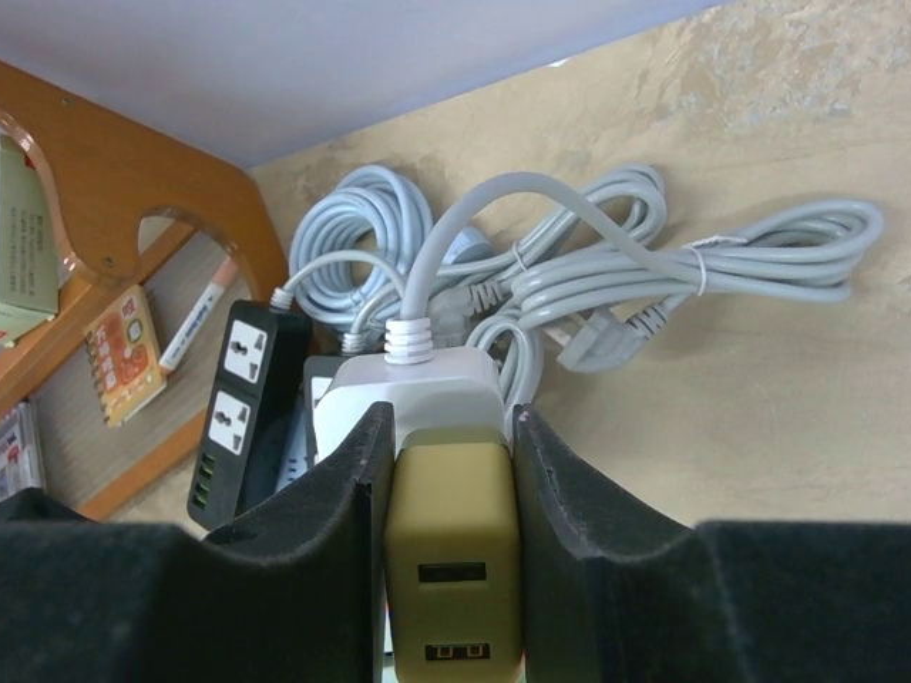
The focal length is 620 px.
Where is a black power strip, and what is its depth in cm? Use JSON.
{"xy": [264, 347], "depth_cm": 39.2}
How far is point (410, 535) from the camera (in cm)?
10.9
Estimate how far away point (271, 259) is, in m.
0.475
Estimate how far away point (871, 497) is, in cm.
28.6
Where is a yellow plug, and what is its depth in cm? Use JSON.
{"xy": [453, 548], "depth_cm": 10.9}
